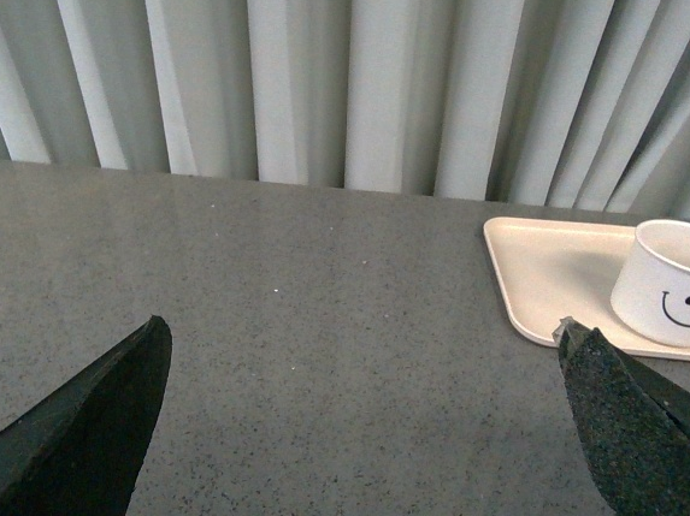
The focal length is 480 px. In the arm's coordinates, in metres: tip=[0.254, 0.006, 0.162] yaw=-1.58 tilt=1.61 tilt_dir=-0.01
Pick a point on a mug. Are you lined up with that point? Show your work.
Mug: pixel (656, 298)
Going straight down, the gripper lands: below the image
Offset right in the image ≈ 0.292 m
Offset up in the image ≈ 0.261 m
Image right, in the arm's axes = (cos(yaw), sin(yaw)) = (cos(-1.58), sin(-1.58)) = (-0.009, -1.000)
Image up, in the arm's axes = (-sin(yaw), cos(yaw)) = (1.000, -0.009)
Move = offset right × image right + offset up × image up = 0.292 × (-0.009, -1.000) + 0.261 × (1.000, -0.009) = (0.258, -0.294) m
Goal = tip + move = (0.254, 0.006) + (0.258, -0.294) = (0.512, -0.288) m
Length of the move = √(0.258² + (-0.294)²) = 0.391 m
Lined up (within 0.02 m)? 0.391 ≥ 0.02, so no
